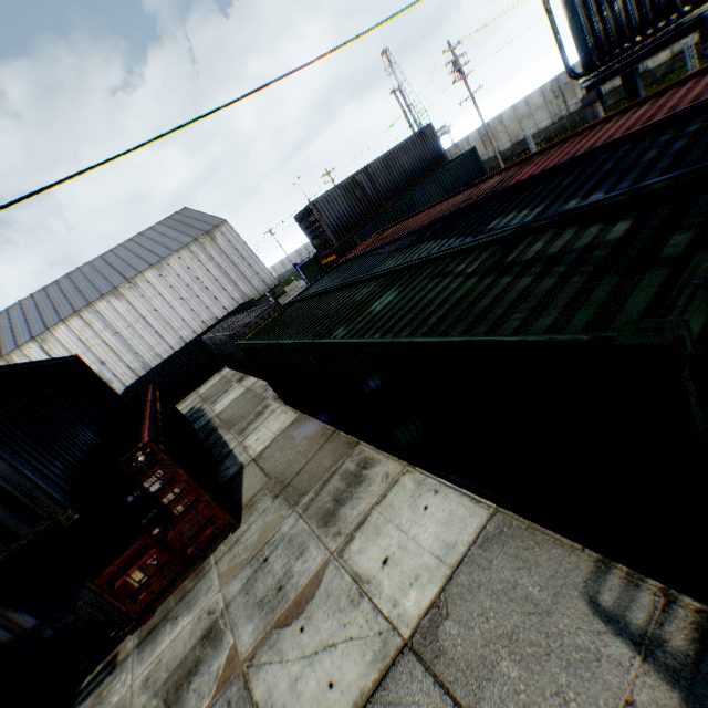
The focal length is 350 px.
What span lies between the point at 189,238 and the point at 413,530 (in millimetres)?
44622

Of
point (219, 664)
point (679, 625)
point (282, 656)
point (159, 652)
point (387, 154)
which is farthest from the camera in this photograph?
point (387, 154)

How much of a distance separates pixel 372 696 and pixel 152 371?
96.6 feet

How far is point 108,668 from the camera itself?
7.11m

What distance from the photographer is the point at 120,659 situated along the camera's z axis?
7137mm

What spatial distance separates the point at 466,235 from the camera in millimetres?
6672

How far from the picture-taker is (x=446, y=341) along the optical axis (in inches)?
134

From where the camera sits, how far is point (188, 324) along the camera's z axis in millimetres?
39625

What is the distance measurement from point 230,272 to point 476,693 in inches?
1720

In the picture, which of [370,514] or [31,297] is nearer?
[370,514]

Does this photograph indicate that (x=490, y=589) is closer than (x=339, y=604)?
Yes

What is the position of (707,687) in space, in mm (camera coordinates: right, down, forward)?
(2824, 2665, 2828)

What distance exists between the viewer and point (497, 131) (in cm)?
3122

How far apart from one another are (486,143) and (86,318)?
42730 millimetres

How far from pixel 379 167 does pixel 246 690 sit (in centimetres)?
2559

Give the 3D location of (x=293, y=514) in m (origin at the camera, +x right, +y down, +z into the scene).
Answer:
(-1.31, 3.51, 7.72)

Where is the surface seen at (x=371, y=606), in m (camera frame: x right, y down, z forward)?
(0.24, 3.57, 5.00)

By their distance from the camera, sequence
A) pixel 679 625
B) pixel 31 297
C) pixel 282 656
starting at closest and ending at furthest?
pixel 679 625, pixel 282 656, pixel 31 297

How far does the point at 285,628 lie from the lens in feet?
18.0

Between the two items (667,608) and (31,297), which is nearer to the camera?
(667,608)

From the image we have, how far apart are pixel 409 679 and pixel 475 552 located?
1.62 m

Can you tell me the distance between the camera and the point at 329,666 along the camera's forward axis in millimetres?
4660

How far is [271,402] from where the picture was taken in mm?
14766
